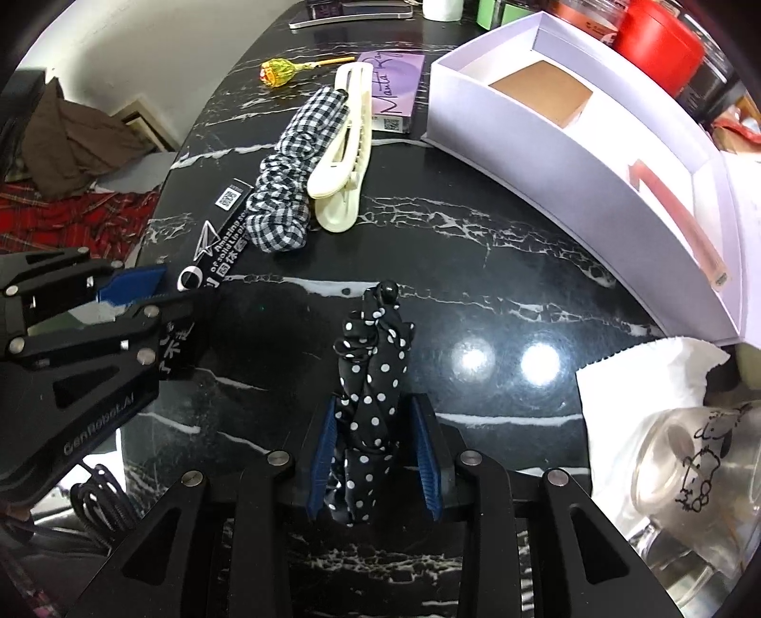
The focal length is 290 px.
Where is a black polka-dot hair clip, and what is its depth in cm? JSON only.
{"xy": [374, 344], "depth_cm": 10.8}
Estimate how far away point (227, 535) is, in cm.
12.0
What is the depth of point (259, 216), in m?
0.118
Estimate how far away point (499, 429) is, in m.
0.122
